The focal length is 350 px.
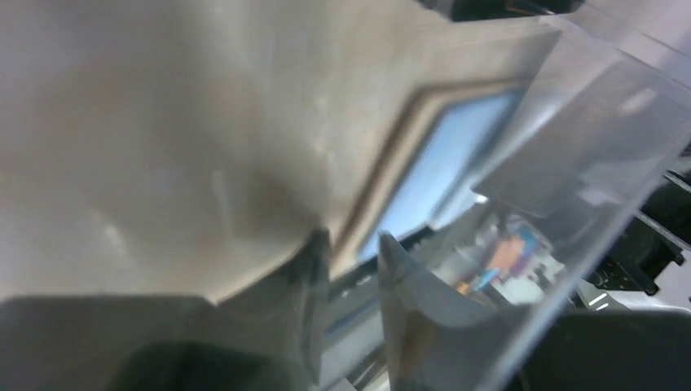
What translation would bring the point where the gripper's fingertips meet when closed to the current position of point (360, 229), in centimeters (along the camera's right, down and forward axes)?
(0.4, -0.3, 2.0)

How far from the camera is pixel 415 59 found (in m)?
0.104

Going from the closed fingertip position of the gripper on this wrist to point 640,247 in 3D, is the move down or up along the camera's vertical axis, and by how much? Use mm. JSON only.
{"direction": "down", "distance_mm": 35}

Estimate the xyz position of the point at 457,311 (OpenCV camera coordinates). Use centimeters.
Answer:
(2.1, 2.3, 7.0)

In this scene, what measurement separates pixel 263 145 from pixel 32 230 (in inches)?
1.93

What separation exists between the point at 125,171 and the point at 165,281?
48mm

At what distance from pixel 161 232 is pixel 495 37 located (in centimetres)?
12.6

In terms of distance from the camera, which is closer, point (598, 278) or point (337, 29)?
point (337, 29)

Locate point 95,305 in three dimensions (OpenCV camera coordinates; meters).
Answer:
(-0.024, 0.010, 0.033)

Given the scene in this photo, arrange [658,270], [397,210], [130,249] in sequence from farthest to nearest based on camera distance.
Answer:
[658,270] → [397,210] → [130,249]

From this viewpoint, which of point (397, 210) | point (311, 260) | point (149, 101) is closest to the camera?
point (149, 101)

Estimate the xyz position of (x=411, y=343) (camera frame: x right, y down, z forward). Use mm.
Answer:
(11, 26, 63)

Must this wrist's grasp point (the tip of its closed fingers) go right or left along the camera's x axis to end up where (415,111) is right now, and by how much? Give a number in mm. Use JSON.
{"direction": "right", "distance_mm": 23}

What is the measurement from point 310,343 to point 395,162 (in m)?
0.076

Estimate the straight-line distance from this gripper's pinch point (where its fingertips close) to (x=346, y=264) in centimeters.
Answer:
5.1

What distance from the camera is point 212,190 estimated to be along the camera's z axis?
89mm

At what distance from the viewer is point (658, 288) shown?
0.351 m

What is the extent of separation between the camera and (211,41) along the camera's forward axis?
62 millimetres

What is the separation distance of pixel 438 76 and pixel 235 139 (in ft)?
0.242

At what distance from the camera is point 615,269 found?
360 millimetres

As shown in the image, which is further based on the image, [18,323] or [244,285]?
[244,285]

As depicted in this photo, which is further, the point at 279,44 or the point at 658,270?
the point at 658,270

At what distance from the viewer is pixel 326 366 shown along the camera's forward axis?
1.371 feet

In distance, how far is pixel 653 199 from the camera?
0.180 m

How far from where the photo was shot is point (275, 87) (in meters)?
0.078

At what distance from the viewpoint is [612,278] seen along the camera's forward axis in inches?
14.50

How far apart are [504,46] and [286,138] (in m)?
0.098
